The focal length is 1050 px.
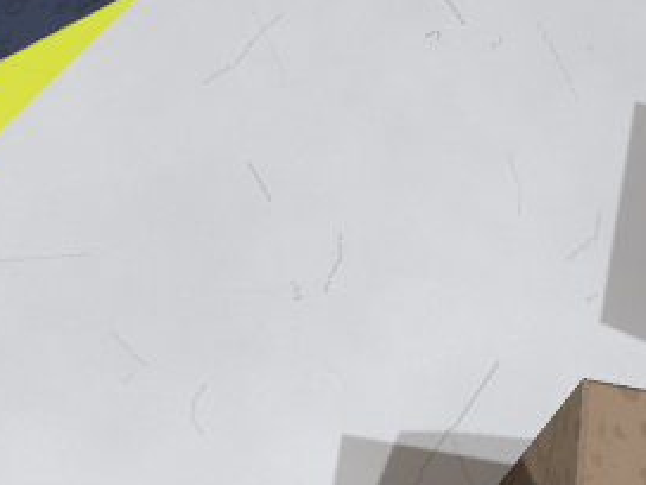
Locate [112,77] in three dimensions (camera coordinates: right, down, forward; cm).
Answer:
(-4.7, -3.7, 23.3)

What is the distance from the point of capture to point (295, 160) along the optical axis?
8.88 inches

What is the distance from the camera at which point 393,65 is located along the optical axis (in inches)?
9.33

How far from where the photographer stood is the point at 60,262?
214mm

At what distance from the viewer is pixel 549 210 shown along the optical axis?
0.729 feet

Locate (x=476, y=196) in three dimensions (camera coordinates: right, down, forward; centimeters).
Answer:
(3.3, -1.0, 22.3)

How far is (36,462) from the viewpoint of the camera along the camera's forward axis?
196 mm

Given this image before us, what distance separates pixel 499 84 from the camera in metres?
0.236

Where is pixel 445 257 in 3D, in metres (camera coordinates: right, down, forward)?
(0.025, 0.003, 0.217)

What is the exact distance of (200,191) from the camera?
0.222 metres

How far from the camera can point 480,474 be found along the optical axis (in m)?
0.197

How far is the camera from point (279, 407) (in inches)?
7.95
